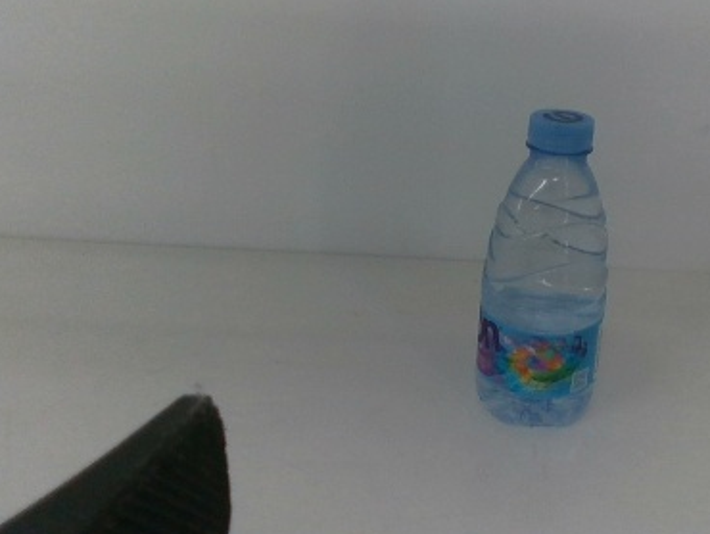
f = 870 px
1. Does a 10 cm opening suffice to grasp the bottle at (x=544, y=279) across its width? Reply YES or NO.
YES
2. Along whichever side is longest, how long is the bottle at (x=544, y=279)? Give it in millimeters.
167 mm
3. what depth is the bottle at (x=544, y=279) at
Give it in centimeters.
43.6 cm
